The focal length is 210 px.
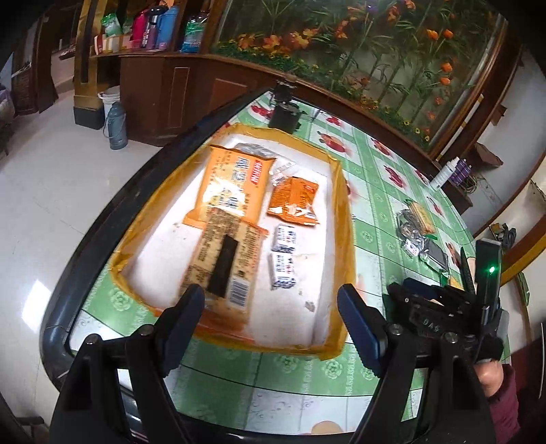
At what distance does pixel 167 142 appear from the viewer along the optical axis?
137.4 centimetres

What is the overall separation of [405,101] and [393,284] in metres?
1.49

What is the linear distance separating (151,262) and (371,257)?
0.28 meters

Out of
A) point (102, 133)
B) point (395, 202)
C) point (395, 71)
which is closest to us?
point (395, 202)

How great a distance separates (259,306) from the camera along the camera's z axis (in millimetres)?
180

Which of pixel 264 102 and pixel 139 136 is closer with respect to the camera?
pixel 264 102

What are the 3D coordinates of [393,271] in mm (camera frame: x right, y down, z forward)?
(185, 63, 273)

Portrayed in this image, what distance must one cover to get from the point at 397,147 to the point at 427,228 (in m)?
1.20

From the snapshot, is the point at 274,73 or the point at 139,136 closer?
the point at 274,73

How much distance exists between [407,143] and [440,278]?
130.2 centimetres

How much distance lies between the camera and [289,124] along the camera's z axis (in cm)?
39.4

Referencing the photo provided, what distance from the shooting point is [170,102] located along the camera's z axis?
1.14 m

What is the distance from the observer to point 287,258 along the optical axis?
20.7cm

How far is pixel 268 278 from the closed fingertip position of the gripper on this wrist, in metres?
0.07

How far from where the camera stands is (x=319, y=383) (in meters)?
0.15

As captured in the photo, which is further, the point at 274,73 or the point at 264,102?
the point at 274,73

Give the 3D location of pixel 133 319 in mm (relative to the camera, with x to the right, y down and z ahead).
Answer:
(-112, 73, 134)

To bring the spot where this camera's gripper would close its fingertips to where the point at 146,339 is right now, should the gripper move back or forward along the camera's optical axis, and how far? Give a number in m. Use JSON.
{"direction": "back", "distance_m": 0.069}

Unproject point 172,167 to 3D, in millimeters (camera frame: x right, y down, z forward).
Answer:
(-129, -80, 244)

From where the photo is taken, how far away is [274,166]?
0.25 meters

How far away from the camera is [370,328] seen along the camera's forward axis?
7.3cm

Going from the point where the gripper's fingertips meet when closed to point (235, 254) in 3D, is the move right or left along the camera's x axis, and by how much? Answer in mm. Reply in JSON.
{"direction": "left", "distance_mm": 30}

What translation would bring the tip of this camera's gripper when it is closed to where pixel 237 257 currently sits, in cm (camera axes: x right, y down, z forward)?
(-2.8, -1.2, 4.4)

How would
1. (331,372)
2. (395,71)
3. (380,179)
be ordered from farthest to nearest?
(395,71), (380,179), (331,372)

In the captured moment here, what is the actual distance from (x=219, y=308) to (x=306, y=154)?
277 millimetres

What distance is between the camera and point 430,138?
44.89 inches

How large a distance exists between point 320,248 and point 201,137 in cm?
24.8
